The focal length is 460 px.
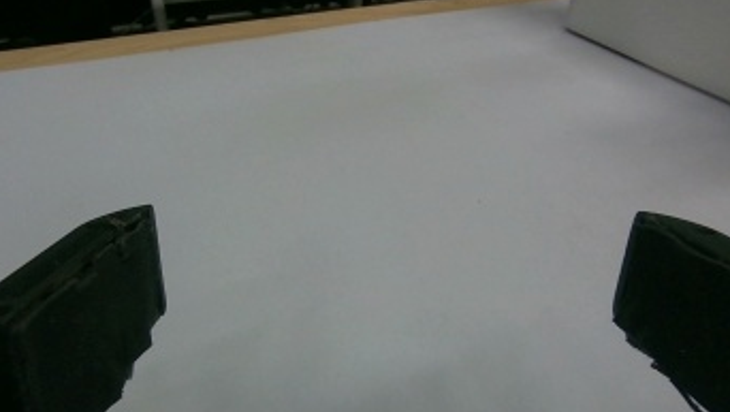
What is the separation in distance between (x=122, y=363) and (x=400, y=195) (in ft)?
0.637

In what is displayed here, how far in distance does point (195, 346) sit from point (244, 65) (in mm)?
256

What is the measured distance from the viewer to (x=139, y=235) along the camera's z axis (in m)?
0.077

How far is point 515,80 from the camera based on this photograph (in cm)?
38.3

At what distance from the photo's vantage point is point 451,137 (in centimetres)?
30.6

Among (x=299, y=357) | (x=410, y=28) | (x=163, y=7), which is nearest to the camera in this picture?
(x=299, y=357)

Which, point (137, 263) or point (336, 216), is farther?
point (336, 216)

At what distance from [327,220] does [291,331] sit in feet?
0.221

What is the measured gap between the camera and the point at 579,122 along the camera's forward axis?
336mm

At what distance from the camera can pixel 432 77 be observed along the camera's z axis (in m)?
0.373

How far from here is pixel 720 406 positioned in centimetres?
7.2

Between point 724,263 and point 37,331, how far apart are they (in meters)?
0.096

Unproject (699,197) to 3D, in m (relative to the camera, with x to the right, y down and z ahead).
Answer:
(0.195, -0.005, 0.277)

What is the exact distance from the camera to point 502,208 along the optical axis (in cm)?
25.5

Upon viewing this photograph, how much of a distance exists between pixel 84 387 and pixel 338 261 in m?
0.153

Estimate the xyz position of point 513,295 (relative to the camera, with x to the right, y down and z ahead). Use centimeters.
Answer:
(6.6, 4.0, 20.8)

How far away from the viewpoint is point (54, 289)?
0.060 m

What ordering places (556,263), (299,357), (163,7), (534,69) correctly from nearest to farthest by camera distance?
(299,357) < (556,263) < (534,69) < (163,7)

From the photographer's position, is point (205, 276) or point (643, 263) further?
point (205, 276)

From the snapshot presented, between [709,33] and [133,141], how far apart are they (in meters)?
0.432

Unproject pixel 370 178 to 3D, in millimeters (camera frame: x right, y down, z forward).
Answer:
(3, -16, 265)

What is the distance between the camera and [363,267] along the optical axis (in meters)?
0.213

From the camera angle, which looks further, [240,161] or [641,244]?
[240,161]
